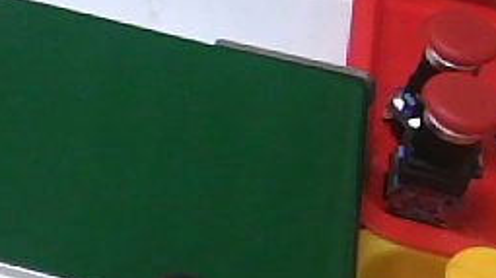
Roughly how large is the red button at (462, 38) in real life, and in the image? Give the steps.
Physical span ≈ 3.6 cm
Edges: (427, 21), (494, 55)
Apparent span = √((494 - 427)² + (55 - 21)²) = 75 px
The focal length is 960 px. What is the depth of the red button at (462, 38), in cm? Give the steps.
Distance = focal length × physical span / apparent span = 960 × 3.6 / 75 = 46.1 cm
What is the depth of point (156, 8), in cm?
58.2
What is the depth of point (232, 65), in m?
0.453
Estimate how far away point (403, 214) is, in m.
0.482
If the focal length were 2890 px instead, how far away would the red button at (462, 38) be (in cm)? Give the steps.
Distance = focal length × physical span / apparent span = 2890 × 3.6 / 75 = 138.7 cm
